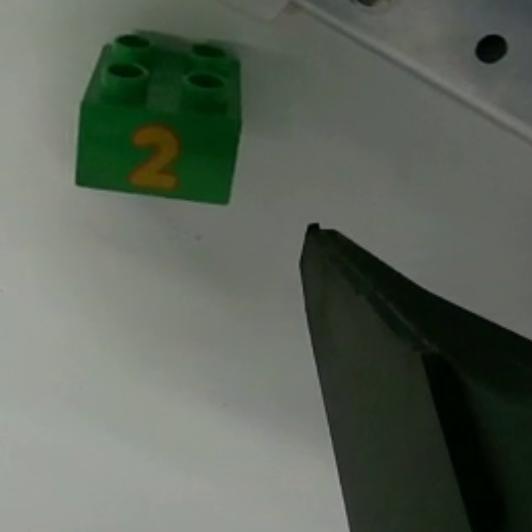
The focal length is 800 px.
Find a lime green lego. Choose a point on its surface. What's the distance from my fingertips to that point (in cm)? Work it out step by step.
Where the fingertips would meet: at (120, 250), depth ≈ 14.9 cm
Lime green lego: at (160, 107), depth ≈ 15.3 cm
Forward = object depth - fingertip depth = 15.3 - 14.9 = 0.4 cm
Right of the fingertips ≈ 0.7 cm
Down from the fingertips ≈ -2.7 cm
Distance = √(forward² + right² + down²) = √(0.4² + 0.7² + (-2.7)²) = 2.8 cm
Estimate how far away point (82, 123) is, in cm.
15.5
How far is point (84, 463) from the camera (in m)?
0.25
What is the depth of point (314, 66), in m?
0.18
